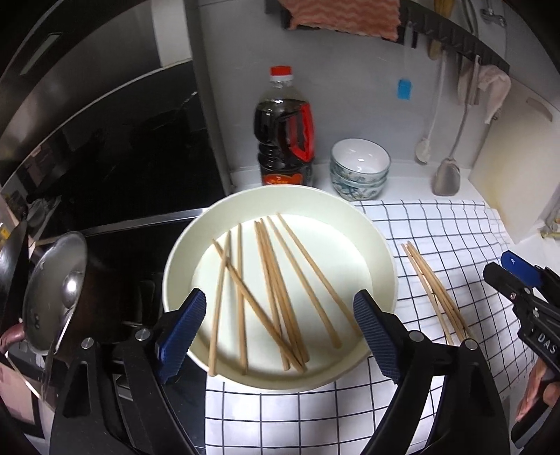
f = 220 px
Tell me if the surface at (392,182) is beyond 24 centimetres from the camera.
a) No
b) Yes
b
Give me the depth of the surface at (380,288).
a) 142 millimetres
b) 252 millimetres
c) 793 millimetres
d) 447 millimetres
b
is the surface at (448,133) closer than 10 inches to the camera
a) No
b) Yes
a
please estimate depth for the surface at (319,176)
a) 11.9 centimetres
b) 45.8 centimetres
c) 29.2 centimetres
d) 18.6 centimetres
b
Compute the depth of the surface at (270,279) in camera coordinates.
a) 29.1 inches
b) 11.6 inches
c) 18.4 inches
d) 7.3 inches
b
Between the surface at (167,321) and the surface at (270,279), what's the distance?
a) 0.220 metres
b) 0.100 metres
a
